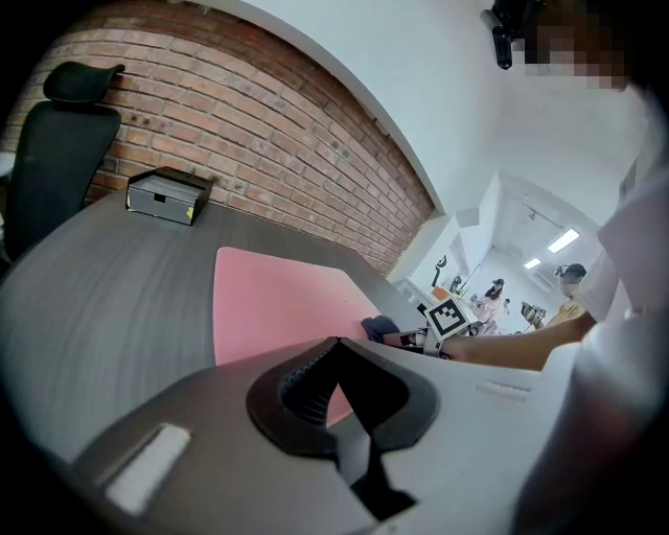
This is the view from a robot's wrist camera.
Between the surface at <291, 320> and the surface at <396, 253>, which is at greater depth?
The surface at <396, 253>.
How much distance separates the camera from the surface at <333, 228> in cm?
89.1 centimetres.
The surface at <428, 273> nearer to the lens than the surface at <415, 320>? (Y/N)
N.
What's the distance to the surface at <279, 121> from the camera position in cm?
45.8 centimetres.
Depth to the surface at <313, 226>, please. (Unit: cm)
81.4 centimetres.
